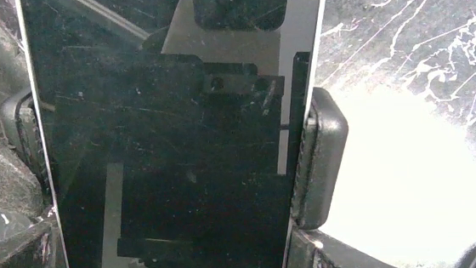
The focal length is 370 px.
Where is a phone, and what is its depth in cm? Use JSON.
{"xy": [172, 42], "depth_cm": 8.5}
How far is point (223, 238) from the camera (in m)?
0.107
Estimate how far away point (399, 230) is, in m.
0.291
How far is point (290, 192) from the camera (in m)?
0.099
